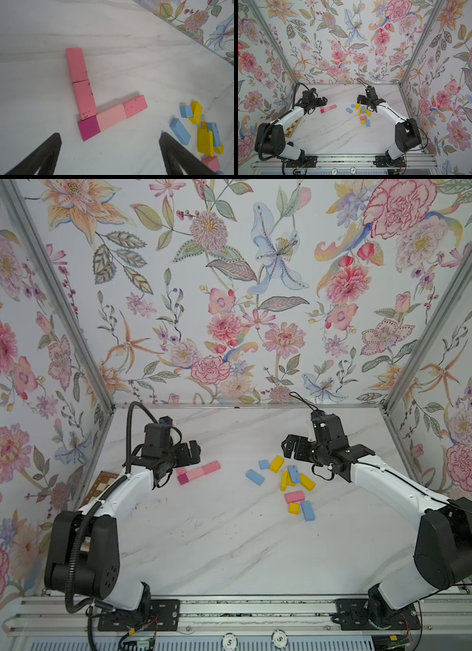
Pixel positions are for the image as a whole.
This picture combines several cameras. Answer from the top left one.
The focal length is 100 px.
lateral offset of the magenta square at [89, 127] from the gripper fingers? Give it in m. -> left 0.036 meters
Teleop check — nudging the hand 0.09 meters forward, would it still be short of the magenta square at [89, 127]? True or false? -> false
